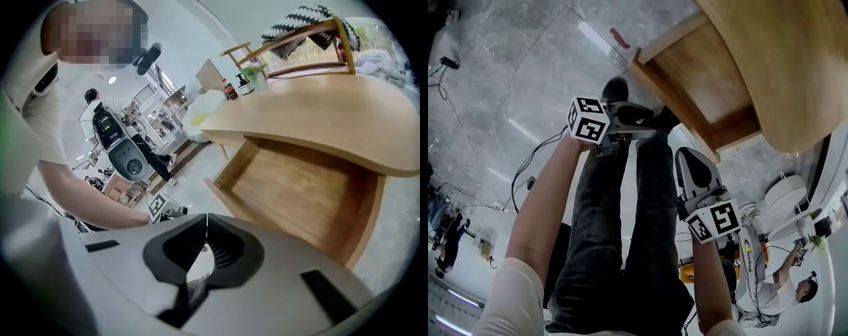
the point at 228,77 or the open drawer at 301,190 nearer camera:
The open drawer at 301,190
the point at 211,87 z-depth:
1.39 m
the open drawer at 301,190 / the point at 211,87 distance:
1.82 m
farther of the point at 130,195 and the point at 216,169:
The point at 130,195
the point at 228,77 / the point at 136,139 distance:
1.38 m
